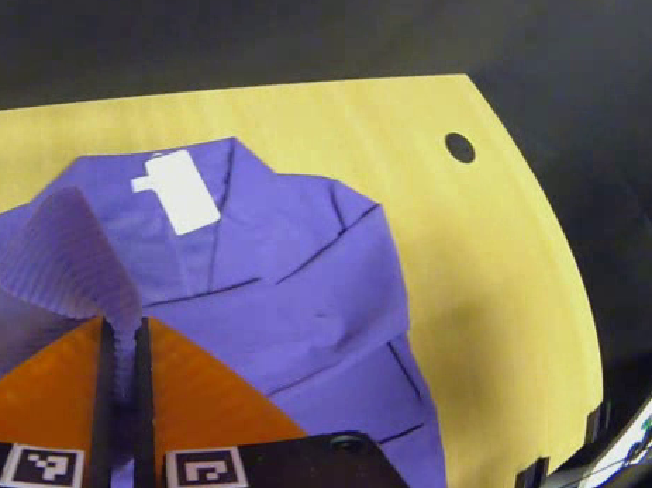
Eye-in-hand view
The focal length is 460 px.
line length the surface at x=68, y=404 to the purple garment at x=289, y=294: 37.0 centimeters
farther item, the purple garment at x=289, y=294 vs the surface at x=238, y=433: the purple garment at x=289, y=294
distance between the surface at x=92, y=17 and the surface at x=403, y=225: 45.9 centimeters
